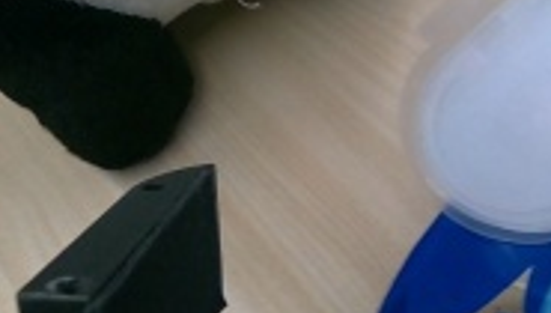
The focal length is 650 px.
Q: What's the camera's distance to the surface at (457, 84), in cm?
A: 16.8
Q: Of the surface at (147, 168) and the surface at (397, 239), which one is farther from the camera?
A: surface at (147, 168)
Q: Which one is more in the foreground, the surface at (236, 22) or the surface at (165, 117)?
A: surface at (165, 117)
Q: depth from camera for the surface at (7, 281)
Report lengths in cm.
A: 21.9
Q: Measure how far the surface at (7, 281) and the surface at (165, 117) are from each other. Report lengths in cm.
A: 7.0
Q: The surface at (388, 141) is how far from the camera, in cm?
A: 21.3
